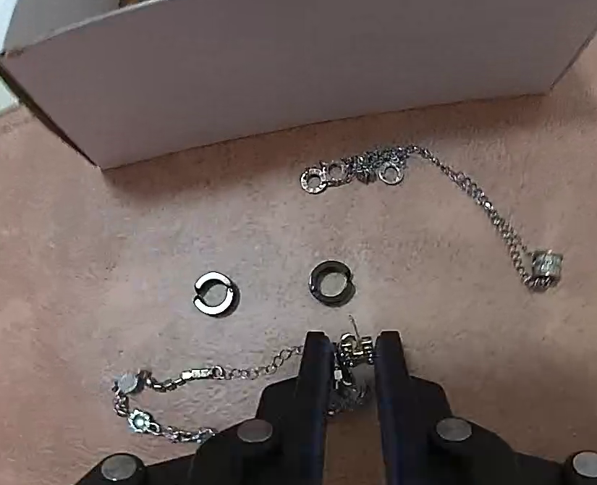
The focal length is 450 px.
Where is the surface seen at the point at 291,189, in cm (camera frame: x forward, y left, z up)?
(14.7, 0.2, 1.8)

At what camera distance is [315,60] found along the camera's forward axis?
0.12 m

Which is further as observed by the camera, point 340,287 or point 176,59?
point 340,287

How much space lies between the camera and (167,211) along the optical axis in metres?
0.15

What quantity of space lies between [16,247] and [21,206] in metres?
0.02

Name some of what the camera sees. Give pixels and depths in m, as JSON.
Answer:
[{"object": "small barrel charm", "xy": [548, 266], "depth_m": 0.133}]

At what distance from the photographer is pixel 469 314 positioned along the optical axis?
0.434 ft

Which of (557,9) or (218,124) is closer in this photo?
(557,9)

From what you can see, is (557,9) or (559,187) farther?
(559,187)

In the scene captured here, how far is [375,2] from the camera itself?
0.10 m

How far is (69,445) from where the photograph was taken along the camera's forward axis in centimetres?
12.7

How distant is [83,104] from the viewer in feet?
0.38

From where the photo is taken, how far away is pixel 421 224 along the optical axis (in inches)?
5.57

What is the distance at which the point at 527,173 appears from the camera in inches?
5.69

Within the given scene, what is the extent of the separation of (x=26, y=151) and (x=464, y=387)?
0.19 m

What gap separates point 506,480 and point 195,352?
0.10 m

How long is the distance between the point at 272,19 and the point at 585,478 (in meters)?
0.12

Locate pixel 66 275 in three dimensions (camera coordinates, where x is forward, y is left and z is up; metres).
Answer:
(0.143, 0.083, -0.012)
